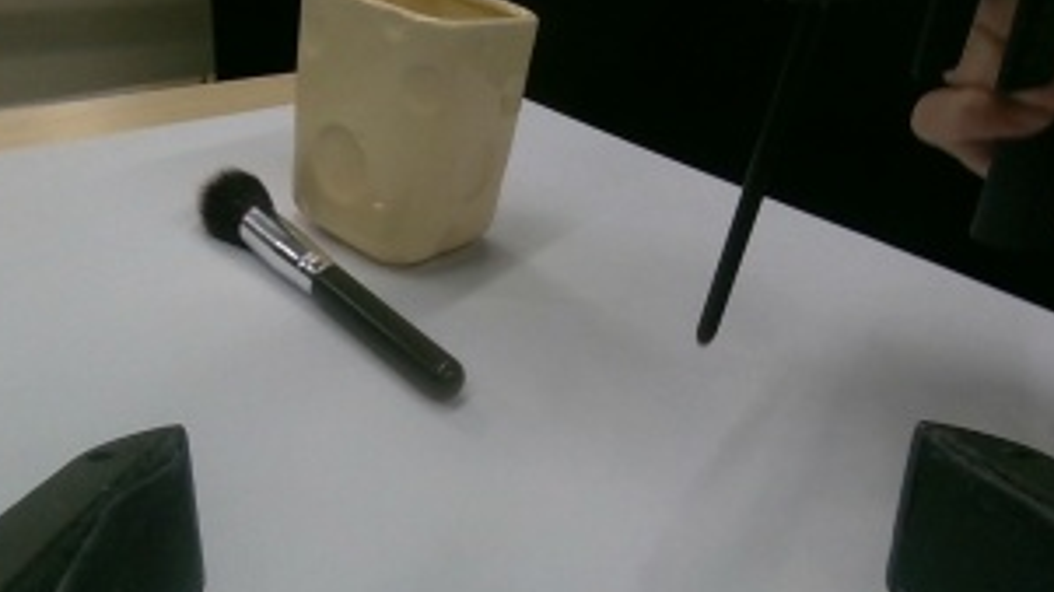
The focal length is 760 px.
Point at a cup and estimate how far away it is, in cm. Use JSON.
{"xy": [414, 120], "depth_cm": 30.6}
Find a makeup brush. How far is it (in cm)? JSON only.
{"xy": [327, 285], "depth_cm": 30.6}
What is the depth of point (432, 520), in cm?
23.6
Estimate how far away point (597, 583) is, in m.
0.229
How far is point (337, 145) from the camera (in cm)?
32.8
